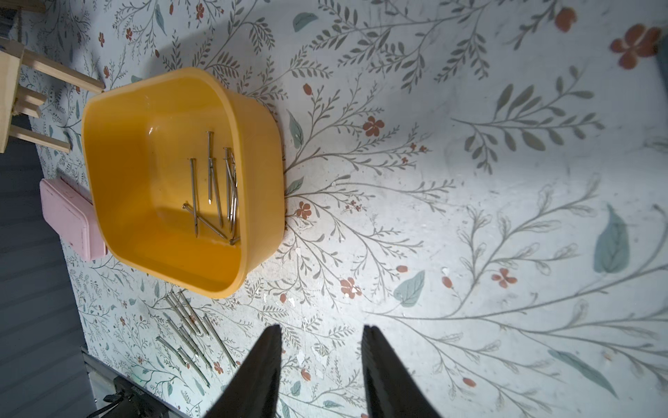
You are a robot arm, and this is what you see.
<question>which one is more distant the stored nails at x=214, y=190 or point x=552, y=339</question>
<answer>the stored nails at x=214, y=190</answer>
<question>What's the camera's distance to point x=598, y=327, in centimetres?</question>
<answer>roughly 13.5cm</answer>
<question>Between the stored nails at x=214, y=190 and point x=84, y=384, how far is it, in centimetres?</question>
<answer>roughly 75.9cm</answer>
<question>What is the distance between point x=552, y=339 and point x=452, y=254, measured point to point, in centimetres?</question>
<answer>roughly 7.2cm</answer>
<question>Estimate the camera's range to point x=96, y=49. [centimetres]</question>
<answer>roughly 34.9cm</answer>
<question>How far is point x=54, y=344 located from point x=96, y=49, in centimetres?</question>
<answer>roughly 64.6cm</answer>
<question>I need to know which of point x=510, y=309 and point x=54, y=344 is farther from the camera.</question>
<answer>point x=54, y=344</answer>
